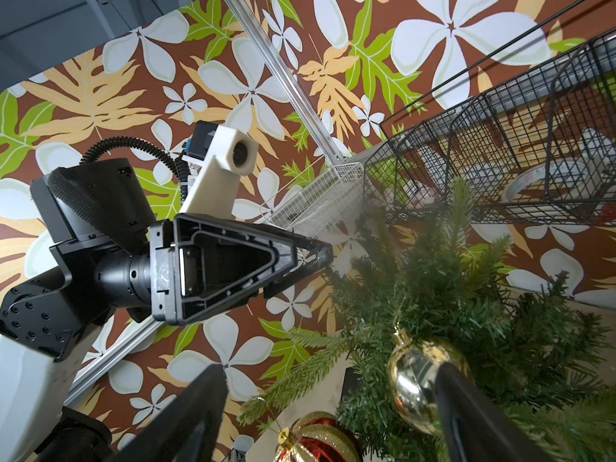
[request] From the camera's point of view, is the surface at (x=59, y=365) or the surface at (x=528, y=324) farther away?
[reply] Checking the surface at (x=528, y=324) against the surface at (x=59, y=365), the farther from the camera turns out to be the surface at (x=59, y=365).
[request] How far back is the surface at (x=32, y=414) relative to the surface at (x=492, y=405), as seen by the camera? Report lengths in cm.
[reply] The surface at (x=32, y=414) is farther from the camera than the surface at (x=492, y=405) by 21.4 centimeters.
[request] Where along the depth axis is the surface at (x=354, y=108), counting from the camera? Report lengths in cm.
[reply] The surface at (x=354, y=108) lies at roughly 61.5 centimeters from the camera.
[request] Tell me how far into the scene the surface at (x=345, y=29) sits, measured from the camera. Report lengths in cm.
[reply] The distance from the camera to the surface at (x=345, y=29) is 49.0 centimeters.
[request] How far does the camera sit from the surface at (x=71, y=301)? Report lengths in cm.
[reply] Along the camera's viewing axis, the surface at (x=71, y=301) is 23.0 centimeters out.
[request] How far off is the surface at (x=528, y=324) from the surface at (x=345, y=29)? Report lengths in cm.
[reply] Between the surface at (x=345, y=29) and the surface at (x=528, y=324), the distance is 53.0 centimeters.
